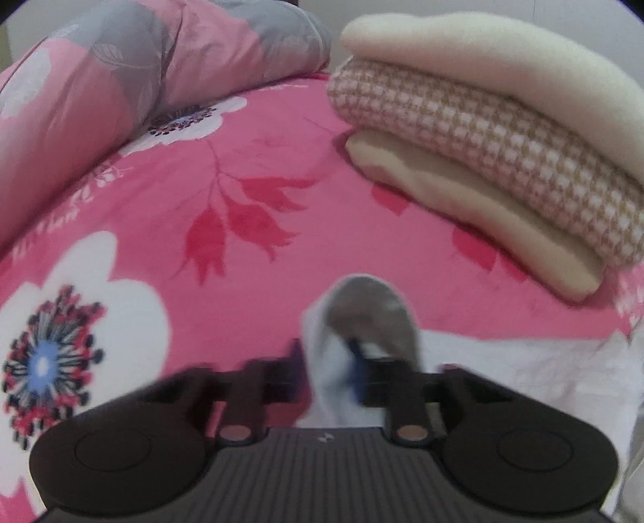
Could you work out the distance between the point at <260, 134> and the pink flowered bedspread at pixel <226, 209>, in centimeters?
15.3 cm
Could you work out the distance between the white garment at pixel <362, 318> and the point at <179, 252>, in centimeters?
15.2 cm
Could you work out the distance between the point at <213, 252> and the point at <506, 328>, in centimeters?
20.6 cm
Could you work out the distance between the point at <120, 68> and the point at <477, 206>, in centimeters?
46.2 cm
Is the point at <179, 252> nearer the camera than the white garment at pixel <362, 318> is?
no
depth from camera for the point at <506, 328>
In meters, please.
0.161 m
